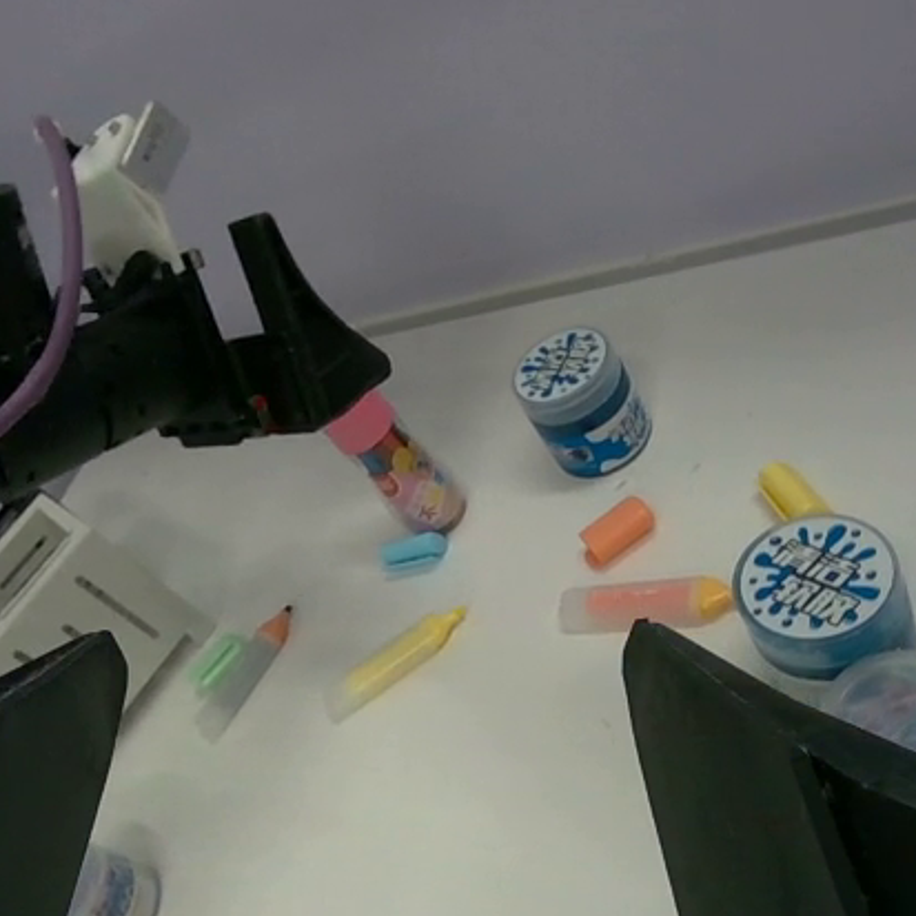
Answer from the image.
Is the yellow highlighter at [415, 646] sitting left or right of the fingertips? right
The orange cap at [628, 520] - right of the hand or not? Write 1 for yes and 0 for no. 1
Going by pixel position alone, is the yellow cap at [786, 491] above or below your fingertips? above
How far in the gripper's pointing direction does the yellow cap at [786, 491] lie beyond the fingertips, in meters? 0.218m
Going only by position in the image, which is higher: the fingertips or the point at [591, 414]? the point at [591, 414]
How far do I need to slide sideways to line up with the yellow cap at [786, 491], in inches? right 7.9in
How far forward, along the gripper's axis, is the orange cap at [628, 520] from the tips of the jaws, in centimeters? 23.7cm
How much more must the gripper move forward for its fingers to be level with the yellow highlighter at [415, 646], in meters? 0.205m
